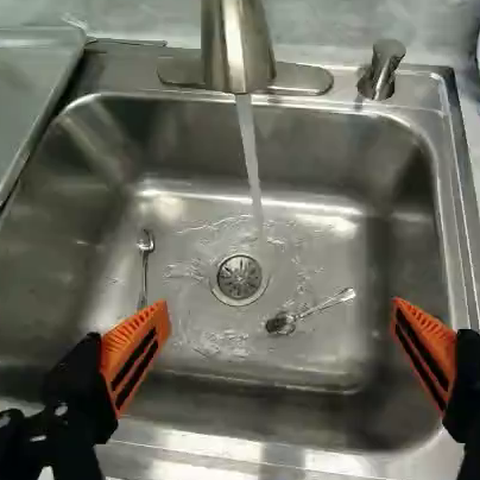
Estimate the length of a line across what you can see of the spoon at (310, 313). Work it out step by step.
Actual span ≈ 16.5 cm
Opposite edges: (267, 329), (354, 297)
Span in the image = √((354 − 267)² + (329 − 297)²) = 93 px
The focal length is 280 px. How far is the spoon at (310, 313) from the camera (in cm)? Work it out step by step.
Distance from the camera = focal length × actual span ÷ span in the image = 280 × 16.5 ÷ 93 = 49.7 cm
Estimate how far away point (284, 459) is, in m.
0.26
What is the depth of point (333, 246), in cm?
53.8
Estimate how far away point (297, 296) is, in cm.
51.8
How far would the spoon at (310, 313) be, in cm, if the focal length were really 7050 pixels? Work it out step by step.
Distance from the camera = focal length × actual span ÷ span in the image = 7050 × 16.5 ÷ 93 = 1250.8 cm
